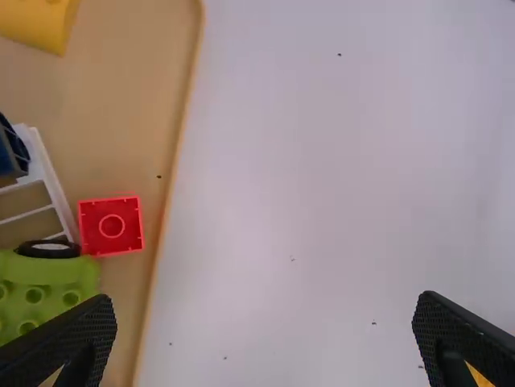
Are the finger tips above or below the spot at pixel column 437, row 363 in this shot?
Above
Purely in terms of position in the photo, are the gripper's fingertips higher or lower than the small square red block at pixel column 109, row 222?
Lower
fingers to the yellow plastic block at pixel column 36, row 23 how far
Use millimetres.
Approximately 197 mm
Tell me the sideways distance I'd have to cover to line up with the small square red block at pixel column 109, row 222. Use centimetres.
Left by 8.7 cm
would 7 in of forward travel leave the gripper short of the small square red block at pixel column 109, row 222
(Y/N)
N
